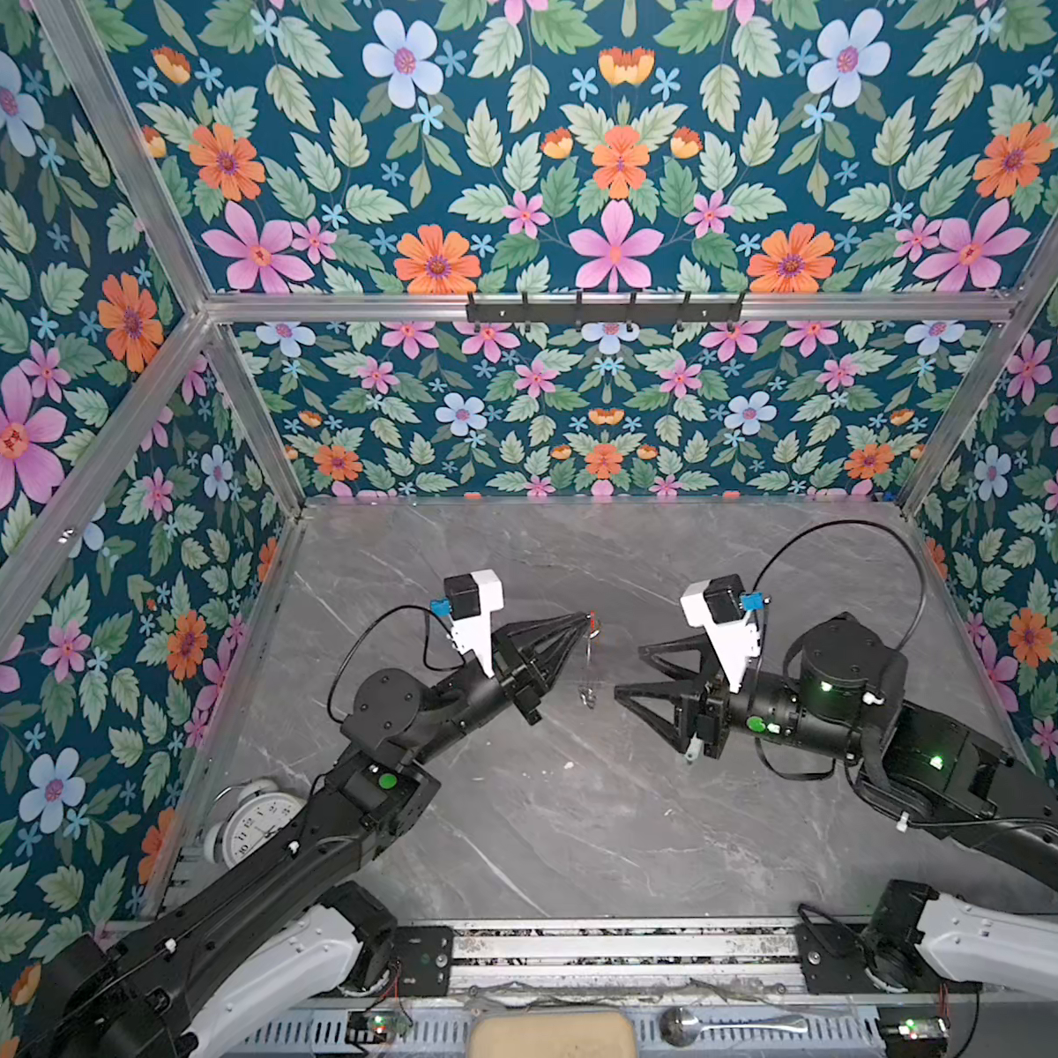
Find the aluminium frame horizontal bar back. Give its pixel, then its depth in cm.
(220, 310), 94.5 cm
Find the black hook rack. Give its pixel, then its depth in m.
(635, 311), 0.940 m
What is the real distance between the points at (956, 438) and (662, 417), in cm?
51.4
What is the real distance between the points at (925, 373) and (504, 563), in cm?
77.1
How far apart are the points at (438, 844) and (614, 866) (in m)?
0.232
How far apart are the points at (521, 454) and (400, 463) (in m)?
0.226
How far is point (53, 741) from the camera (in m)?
0.718
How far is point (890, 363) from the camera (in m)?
1.043
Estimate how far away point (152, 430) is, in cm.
87.8
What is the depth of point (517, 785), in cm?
89.6
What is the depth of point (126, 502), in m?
0.825
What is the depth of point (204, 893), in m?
0.466
